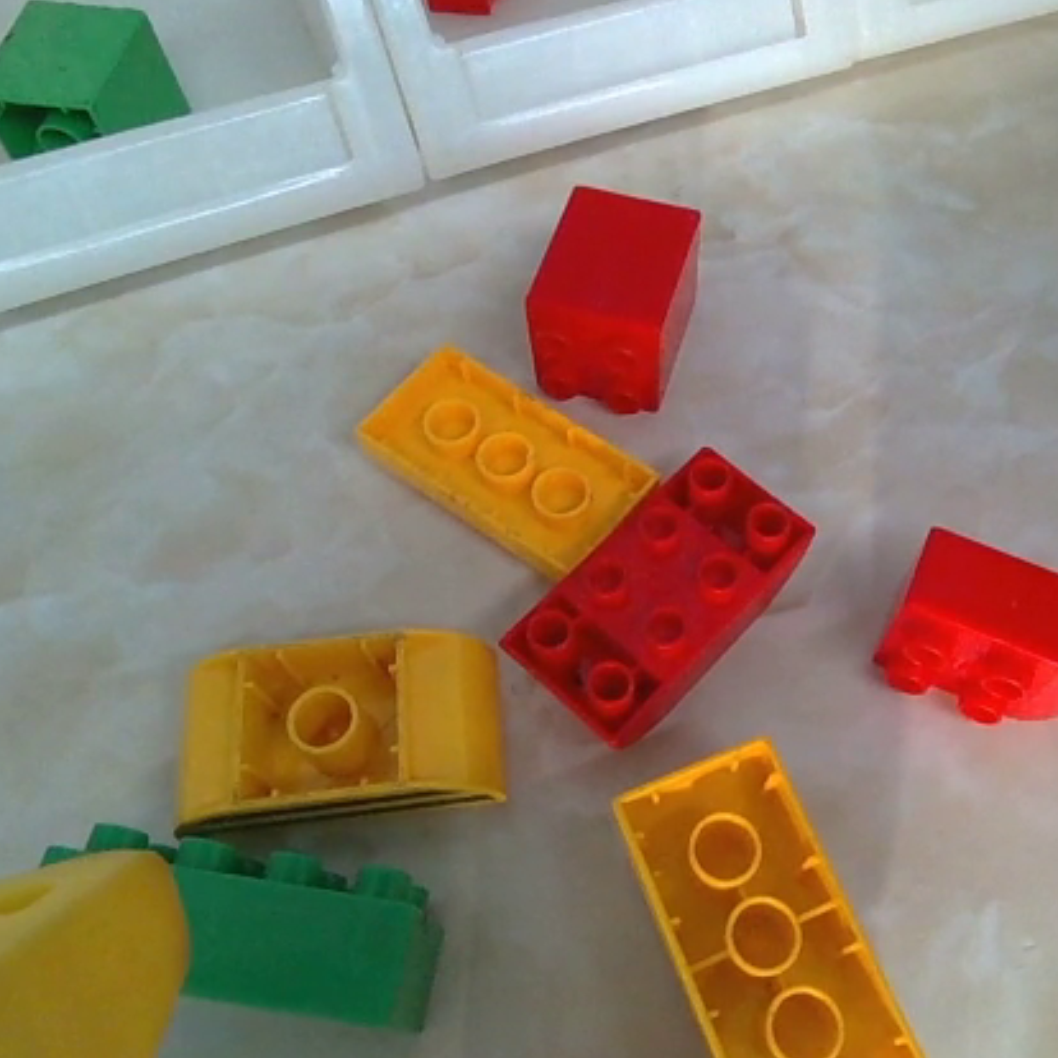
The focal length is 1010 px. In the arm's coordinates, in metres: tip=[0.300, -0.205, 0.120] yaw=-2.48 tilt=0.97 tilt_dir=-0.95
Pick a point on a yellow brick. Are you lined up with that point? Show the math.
Yellow brick: pixel (773, 977)
Going straight down, the gripper lands at: (641, 1011)
Gap right in the image ≈ 0.022 m
Gap up in the image ≈ 0.004 m
Image right, in the arm's axes = (cos(yaw), sin(yaw)) = (cos(-2.48), sin(-2.48)) = (-0.789, -0.614)
Image up, in the arm's axes = (-sin(yaw), cos(yaw)) = (0.614, -0.789)
Move = gap right × image right + gap up × image up = 0.022 × (-0.789, -0.614) + 0.004 × (0.614, -0.789) = (-0.015, -0.017) m
Target = tip + move = (0.300, -0.205) + (-0.015, -0.017) = (0.285, -0.222) m
Distance to move = √((-0.015)² + (-0.017)²) = 0.023 m
Lined up (within 0.02 m)? 0.023 ≥ 0.02, so no
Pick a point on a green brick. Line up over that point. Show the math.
Green brick: pixel (295, 926)
Going straight down, the gripper lands at: (641, 1011)
Gap right in the image ≈ -0.057 m
Gap up in the image ≈ 0.009 m
Image right, in the arm's axes = (cos(yaw), sin(yaw)) = (cos(-2.48), sin(-2.48)) = (-0.789, -0.614)
Image up, in the arm's axes = (-sin(yaw), cos(yaw)) = (0.614, -0.789)
Move = gap right × image right + gap up × image up = -0.057 × (-0.789, -0.614) + 0.009 × (0.614, -0.789) = (0.050, 0.028) m
Target = tip + move = (0.300, -0.205) + (0.050, 0.028) = (0.350, -0.177) m
Distance to move = √(0.050² + 0.028²) = 0.057 m
Lined up before the move (within 0.02 m)? 0.057 ≥ 0.02, so no
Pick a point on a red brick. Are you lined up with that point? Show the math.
Red brick: pixel (660, 594)
Going straight down, the gripper lands at: (641, 1011)
Gap right in the image ≈ 0.001 m
Gap up in the image ≈ 0.076 m
Image right, in the arm's axes = (cos(yaw), sin(yaw)) = (cos(-2.48), sin(-2.48)) = (-0.789, -0.614)
Image up, in the arm's axes = (-sin(yaw), cos(yaw)) = (0.614, -0.789)
Move = gap right × image right + gap up × image up = 0.001 × (-0.789, -0.614) + 0.076 × (0.614, -0.789) = (0.046, -0.061) m
Target = tip + move = (0.300, -0.205) + (0.046, -0.061) = (0.346, -0.266) m
Distance to move = √(0.046² + (-0.061)²) = 0.076 m
Lined up (within 0.02 m)? 0.076 ≥ 0.02, so no
